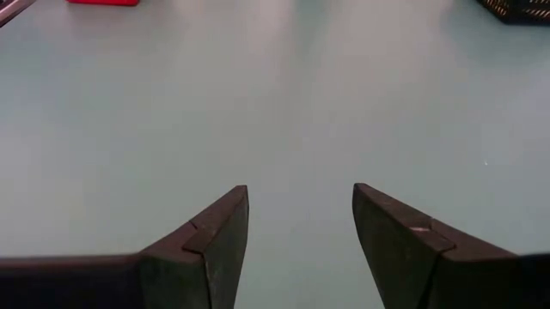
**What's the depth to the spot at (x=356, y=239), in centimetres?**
17 centimetres

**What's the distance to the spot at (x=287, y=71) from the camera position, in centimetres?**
28 centimetres

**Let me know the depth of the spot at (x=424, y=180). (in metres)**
0.20 metres

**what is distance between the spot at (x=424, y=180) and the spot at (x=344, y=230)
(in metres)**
0.08 metres

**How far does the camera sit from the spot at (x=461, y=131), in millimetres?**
234 millimetres

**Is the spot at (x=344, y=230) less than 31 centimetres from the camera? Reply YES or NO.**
YES

